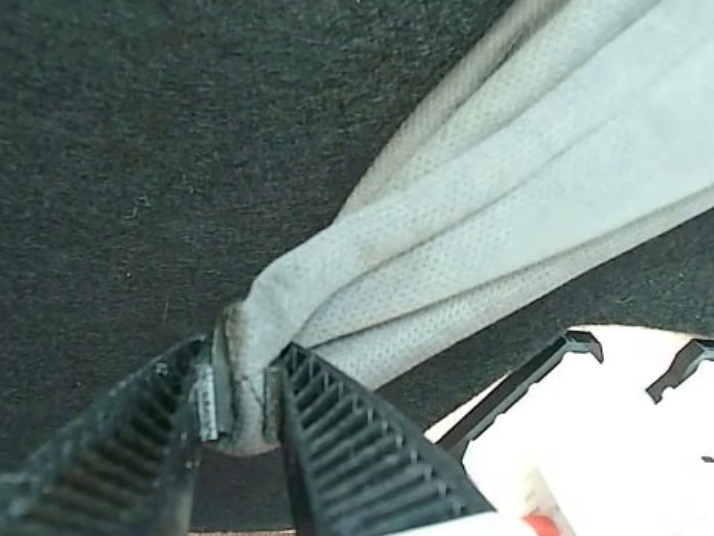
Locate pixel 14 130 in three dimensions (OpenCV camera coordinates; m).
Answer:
(-0.075, -0.030, 0.146)

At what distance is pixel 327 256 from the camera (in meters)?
0.14

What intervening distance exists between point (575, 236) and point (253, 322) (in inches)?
2.98

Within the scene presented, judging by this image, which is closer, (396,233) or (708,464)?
(396,233)

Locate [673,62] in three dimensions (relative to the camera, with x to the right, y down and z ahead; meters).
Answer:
(0.068, -0.045, 0.154)

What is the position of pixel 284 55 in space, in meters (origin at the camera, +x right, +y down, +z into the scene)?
(-0.016, -0.047, 0.152)

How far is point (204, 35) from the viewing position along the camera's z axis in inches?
5.72

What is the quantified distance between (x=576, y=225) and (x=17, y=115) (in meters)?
0.12

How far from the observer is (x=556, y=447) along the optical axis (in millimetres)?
216

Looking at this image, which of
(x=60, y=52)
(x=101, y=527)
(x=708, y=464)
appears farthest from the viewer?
(x=708, y=464)

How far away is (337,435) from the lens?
0.336ft

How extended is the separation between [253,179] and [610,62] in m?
0.08

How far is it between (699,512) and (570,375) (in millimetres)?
46

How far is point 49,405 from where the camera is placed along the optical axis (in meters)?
0.18

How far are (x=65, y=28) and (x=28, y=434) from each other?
4.31 inches

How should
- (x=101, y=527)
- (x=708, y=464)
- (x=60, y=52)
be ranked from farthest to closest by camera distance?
(x=708, y=464), (x=60, y=52), (x=101, y=527)

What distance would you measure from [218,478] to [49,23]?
137mm

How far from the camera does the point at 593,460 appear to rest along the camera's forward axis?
208 millimetres

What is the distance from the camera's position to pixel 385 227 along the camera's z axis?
0.14 meters

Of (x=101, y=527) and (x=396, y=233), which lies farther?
(x=396, y=233)

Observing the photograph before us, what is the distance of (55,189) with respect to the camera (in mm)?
154

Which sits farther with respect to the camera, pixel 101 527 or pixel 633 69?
pixel 633 69

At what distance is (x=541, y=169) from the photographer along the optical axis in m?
0.15
